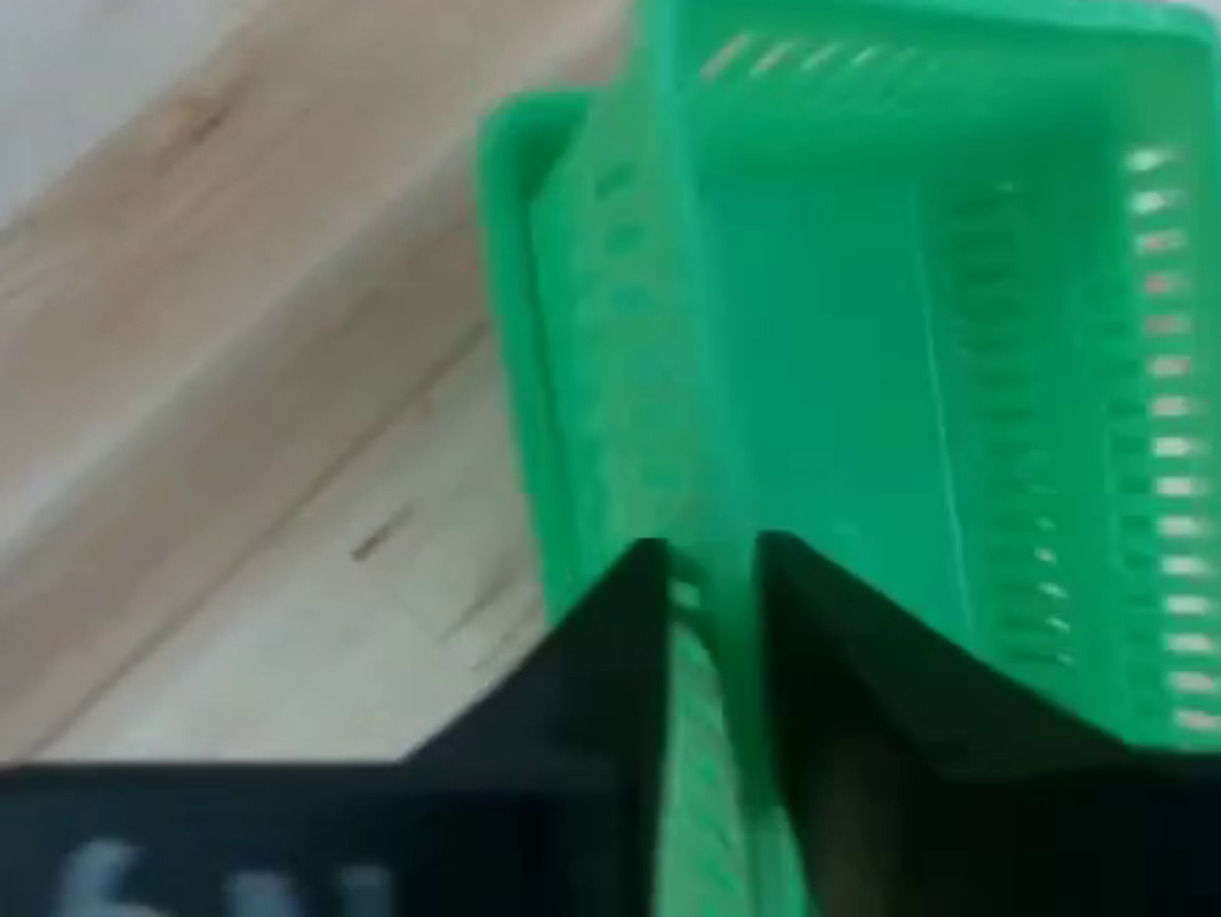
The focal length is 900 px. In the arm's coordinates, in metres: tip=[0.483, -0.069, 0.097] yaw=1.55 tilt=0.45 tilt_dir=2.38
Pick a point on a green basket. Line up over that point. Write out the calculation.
Green basket: pixel (868, 243)
Going straight down, the gripper lands at: (583, 512)
Offset right in the image ~ 0.069 m
Offset up in the image ~ 0.054 m
Image right, in the arm's axes = (cos(yaw), sin(yaw)) = (cos(1.55), sin(1.55)) = (0.021, 1.000)
Image up, in the arm's axes = (-sin(yaw), cos(yaw)) = (-1.000, 0.021)
Move = offset right * image right + offset up * image up = 0.069 * (0.021, 1.000) + 0.054 * (-1.000, 0.021) = (-0.053, 0.070) m
New position = tip + move = (0.483, -0.069) + (-0.053, 0.070) = (0.430, 0.001) m
Distance to move = sqrt((-0.053)**2 + 0.070**2) = 0.088 m
Lined up before moving (within 0.02 m)? 0.088 >= 0.02, so no
